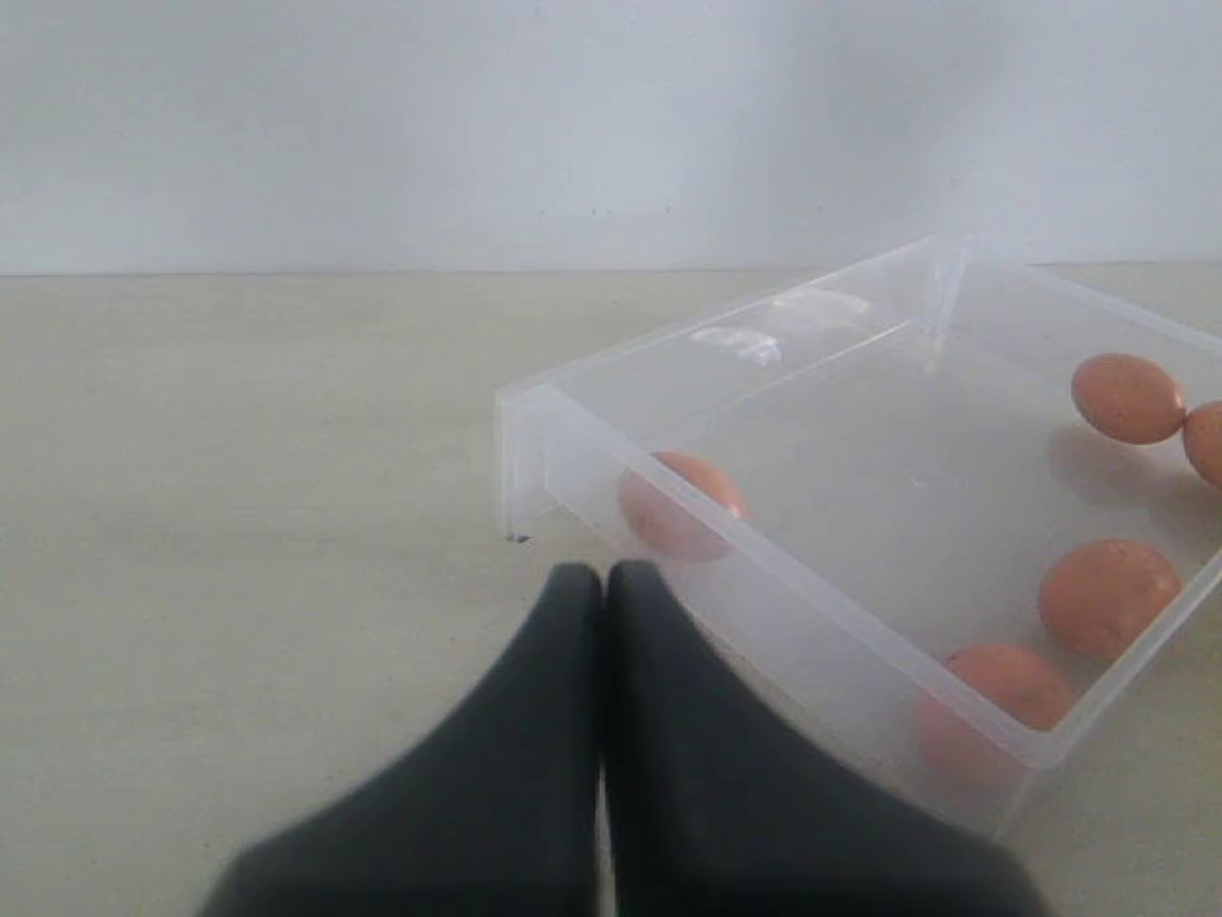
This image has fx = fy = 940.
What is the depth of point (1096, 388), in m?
0.42
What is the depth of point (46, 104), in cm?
46.4
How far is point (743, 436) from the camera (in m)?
0.42
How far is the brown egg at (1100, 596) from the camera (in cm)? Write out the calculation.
Actual size ≈ 4.3 cm
Edges: (1059, 641), (1147, 546)
Apparent size = sqrt((1147 - 1059)^2 + (641 - 546)^2) = 129 px
Distance from the camera = focal length * actual size / apparent size = 940 * 4.3 / 129 = 31.3 cm
